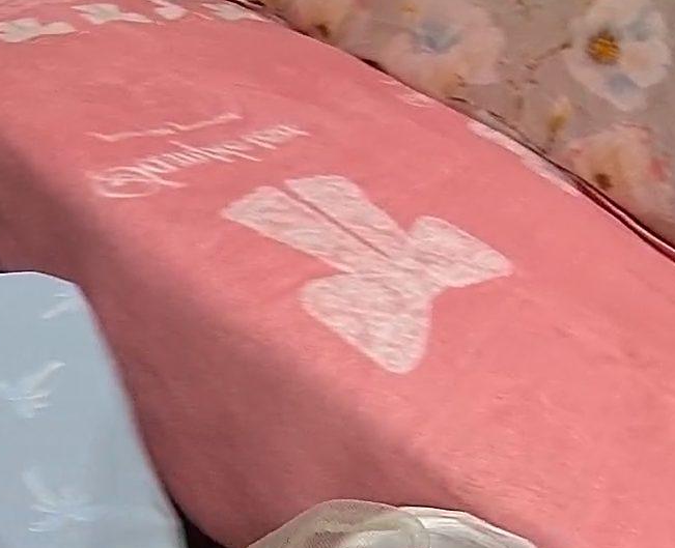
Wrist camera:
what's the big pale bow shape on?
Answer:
the pink fabric
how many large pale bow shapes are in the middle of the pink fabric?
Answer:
just one
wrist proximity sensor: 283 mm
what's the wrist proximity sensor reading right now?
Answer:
the wrist proximity sensor reads 283 mm.
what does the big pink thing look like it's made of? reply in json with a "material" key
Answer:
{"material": "soft plush fabric"}
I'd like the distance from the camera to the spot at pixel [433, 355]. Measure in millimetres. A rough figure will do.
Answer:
505 mm
